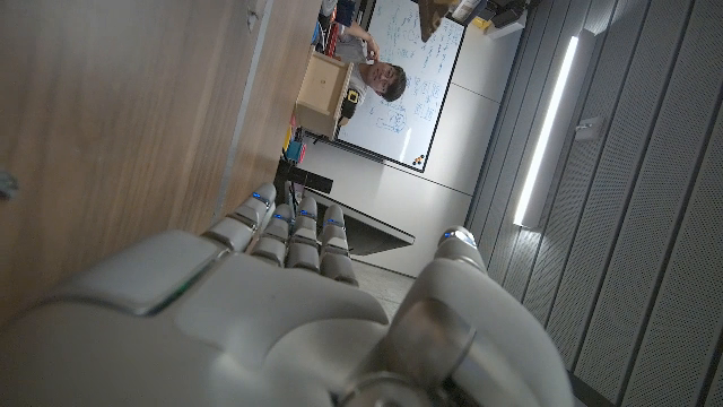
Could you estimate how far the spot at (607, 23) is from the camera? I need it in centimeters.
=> The depth is 156.7cm.
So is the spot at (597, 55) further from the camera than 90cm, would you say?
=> Yep
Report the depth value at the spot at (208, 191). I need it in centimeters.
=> The camera is 25.3cm from the spot at (208, 191).
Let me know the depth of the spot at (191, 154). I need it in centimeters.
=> Its depth is about 20.6cm.
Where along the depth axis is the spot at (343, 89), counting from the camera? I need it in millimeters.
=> Around 607mm.
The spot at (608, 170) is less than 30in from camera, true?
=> Nope
